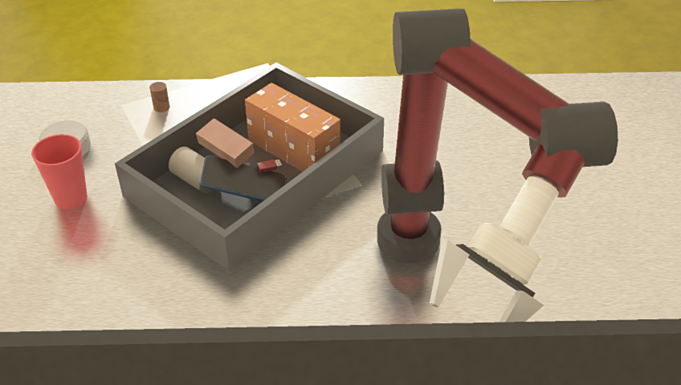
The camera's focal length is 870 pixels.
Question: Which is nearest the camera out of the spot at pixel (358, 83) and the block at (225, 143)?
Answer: block at (225, 143)

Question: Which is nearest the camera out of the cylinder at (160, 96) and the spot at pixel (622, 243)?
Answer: spot at pixel (622, 243)

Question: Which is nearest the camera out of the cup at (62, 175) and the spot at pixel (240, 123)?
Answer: cup at (62, 175)

